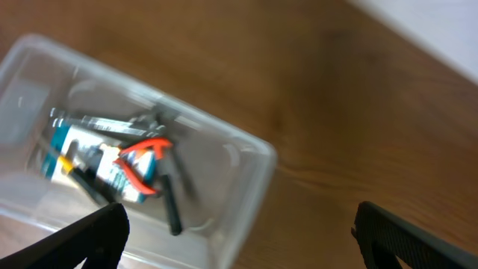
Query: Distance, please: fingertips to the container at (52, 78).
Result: 0.391 m away.
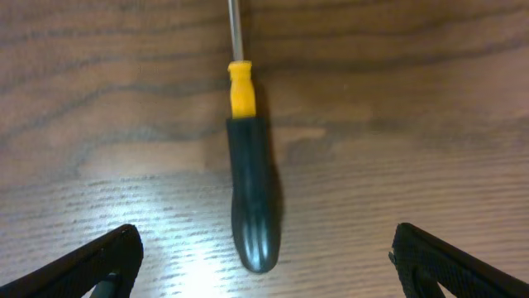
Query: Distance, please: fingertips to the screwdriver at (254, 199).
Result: 0.030 m away.
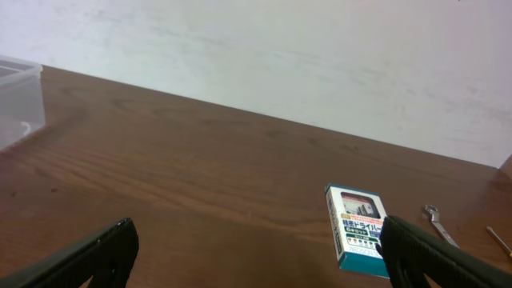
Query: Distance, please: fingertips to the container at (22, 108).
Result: 0.425 m away.
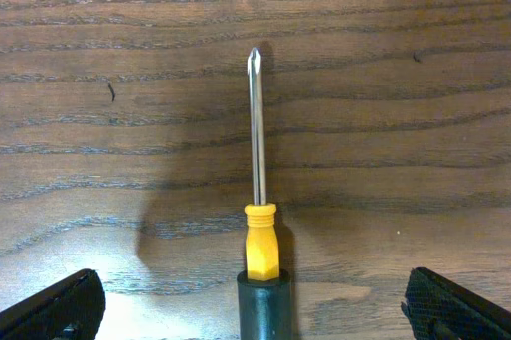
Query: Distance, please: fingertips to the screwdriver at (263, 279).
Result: 0.011 m away.
